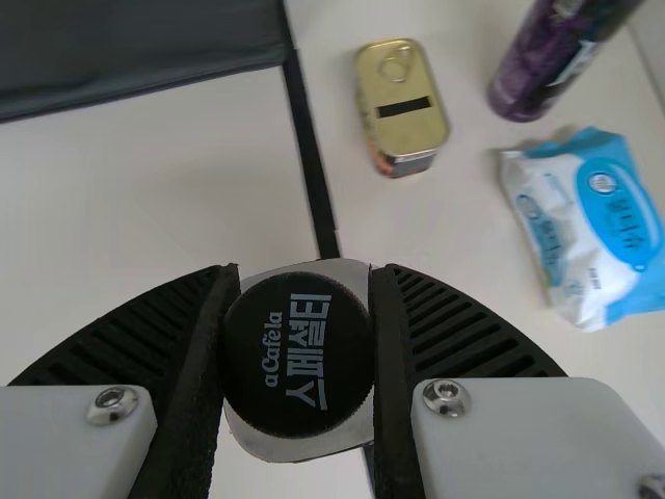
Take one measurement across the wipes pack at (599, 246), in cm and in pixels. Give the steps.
Physical span ≈ 13.8 cm
Edges: (556, 142), (628, 314)
Span in pixels = √((628 − 556)² + (314 − 142)²) = 186 px
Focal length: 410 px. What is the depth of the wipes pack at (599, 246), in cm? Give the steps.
Depth = focal length × physical span / span in pixels = 410 × 13.8 / 186 = 30.4 cm
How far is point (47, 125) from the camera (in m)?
0.370
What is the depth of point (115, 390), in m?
0.065
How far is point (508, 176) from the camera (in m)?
0.325
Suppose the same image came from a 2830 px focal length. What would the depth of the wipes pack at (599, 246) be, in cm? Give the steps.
Depth = focal length × physical span / span in pixels = 2830 × 13.8 / 186 = 210.0 cm
